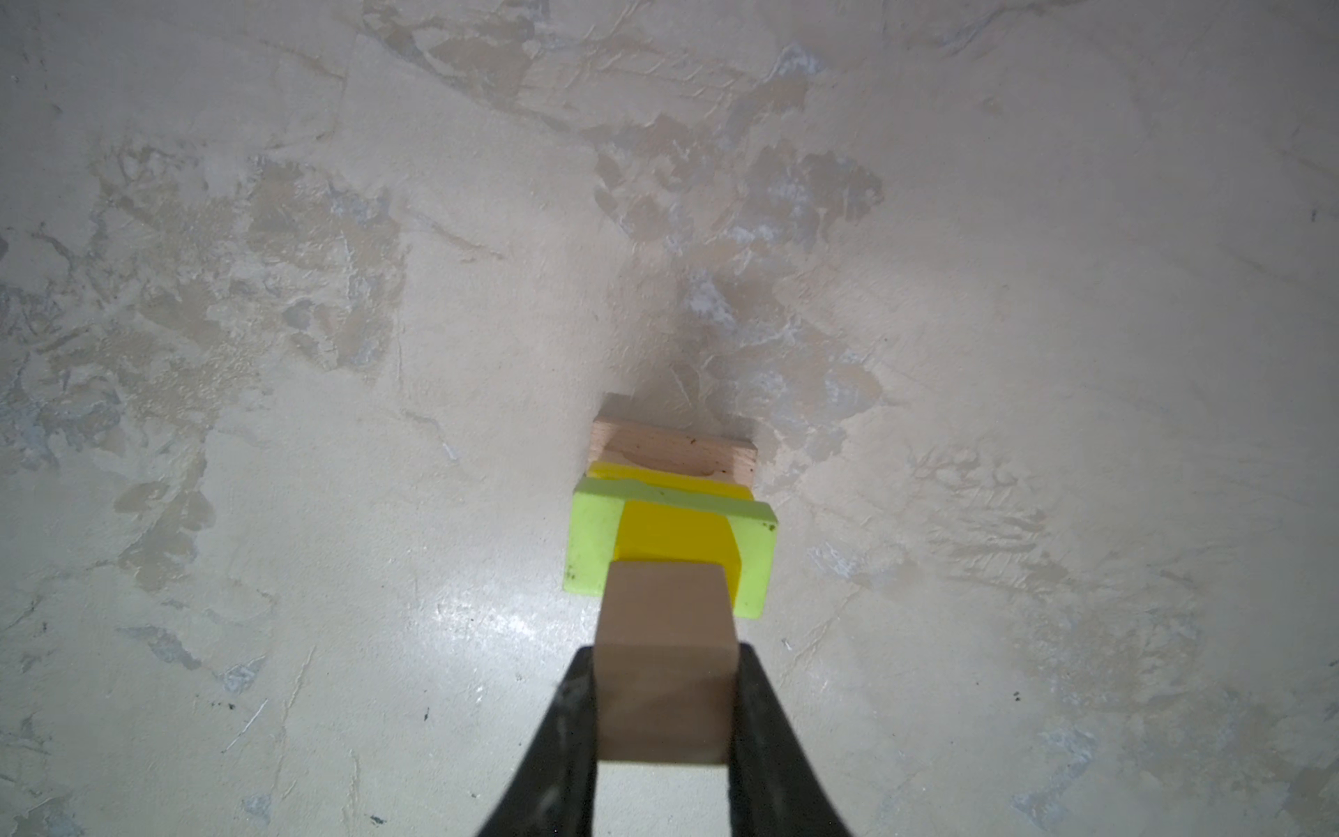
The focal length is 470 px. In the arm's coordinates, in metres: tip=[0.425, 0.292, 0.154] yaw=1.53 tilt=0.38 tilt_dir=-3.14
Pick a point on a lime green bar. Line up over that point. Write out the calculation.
Lime green bar: at (602, 495)
Spot straight below the gripper: (656, 682)
Offset right in the picture ≈ -0.016 m
Offset up in the picture ≈ 0.024 m
Picture right, in the arm's axes = (cos(yaw), sin(yaw)) = (cos(1.53), sin(1.53)) = (0.041, 0.999)
Picture up, in the arm's axes = (-sin(yaw), cos(yaw)) = (-0.999, 0.041)
Move = offset right × picture right + offset up × picture up = -0.016 × (0.041, 0.999) + 0.024 × (-0.999, 0.041) = (-0.025, -0.015) m
Target = tip + move = (0.425, 0.292) + (-0.025, -0.015) = (0.400, 0.277) m
Distance to move = √((-0.025)² + (-0.015)²) = 0.029 m
Lined up to begin with (within 0.02 m)? 0.029 ≥ 0.02, so no
